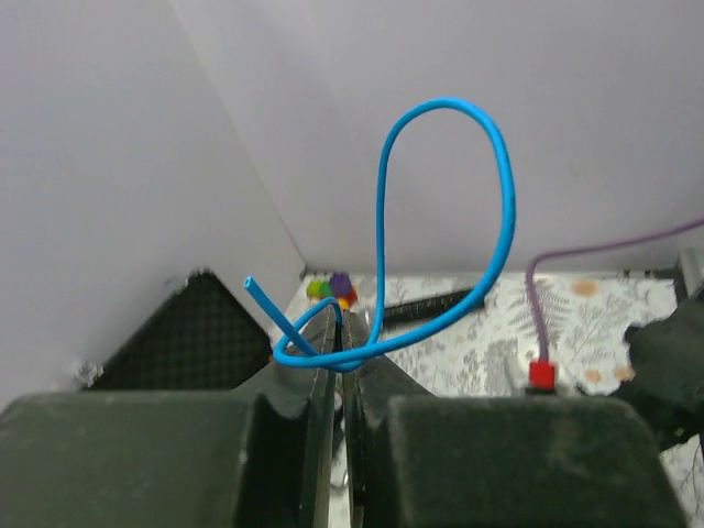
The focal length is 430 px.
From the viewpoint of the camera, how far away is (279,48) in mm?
712

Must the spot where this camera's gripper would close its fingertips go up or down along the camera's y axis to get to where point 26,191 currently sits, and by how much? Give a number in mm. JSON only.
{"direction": "up", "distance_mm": 116}

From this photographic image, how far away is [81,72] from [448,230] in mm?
651

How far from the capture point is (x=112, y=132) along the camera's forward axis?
2.119 ft

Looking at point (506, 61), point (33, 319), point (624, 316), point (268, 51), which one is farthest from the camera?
point (268, 51)

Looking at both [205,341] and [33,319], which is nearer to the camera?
[33,319]

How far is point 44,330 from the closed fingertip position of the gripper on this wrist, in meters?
0.578

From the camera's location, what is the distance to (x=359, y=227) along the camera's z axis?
2.994ft

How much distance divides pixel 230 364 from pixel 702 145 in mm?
792

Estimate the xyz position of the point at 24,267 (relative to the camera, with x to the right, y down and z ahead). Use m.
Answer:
(-0.410, 0.000, 0.548)

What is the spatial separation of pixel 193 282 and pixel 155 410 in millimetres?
724

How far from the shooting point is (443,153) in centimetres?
73.0

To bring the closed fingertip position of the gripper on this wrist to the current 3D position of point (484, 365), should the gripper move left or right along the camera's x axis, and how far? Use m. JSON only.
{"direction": "right", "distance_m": 0.223}

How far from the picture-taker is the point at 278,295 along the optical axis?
97.7 cm

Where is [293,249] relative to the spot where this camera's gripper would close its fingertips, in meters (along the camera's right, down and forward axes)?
(-0.117, -0.062, 0.871)

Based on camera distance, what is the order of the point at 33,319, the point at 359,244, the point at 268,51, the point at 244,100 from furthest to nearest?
the point at 359,244 > the point at 244,100 > the point at 268,51 > the point at 33,319

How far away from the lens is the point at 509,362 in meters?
0.369

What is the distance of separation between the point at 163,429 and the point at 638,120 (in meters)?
0.733

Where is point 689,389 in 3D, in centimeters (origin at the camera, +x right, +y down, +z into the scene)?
(22.1, 7.8, 27.2)

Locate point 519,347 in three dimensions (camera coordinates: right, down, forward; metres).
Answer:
(0.279, 0.125, 0.680)

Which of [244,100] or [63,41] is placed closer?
[63,41]

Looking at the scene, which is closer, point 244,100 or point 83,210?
point 83,210

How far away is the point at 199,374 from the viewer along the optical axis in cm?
72.0

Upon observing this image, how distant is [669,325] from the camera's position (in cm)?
29.1

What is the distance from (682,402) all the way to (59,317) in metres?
0.680

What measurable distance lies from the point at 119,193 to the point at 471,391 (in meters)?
0.615

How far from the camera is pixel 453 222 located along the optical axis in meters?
0.818
